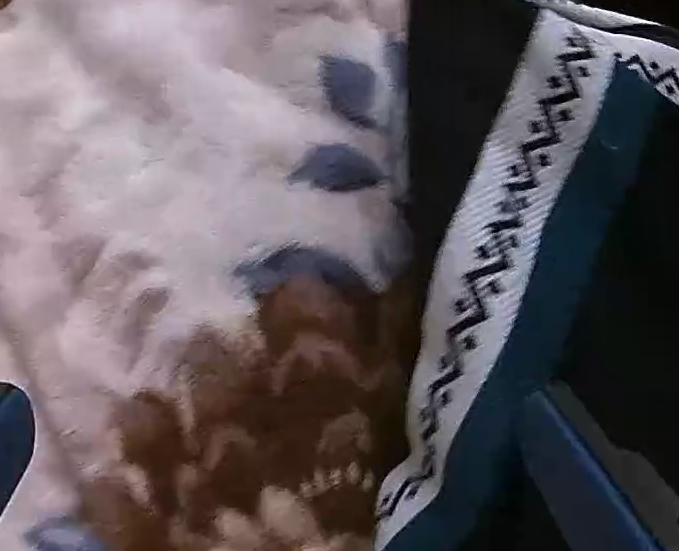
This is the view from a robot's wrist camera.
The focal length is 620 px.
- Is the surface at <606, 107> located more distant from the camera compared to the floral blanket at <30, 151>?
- No.
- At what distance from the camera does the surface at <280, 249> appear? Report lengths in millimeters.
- 154mm.
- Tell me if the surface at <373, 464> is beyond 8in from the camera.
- No.
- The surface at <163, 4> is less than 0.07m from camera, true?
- No.
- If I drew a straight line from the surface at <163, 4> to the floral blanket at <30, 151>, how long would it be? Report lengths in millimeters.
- 62mm.
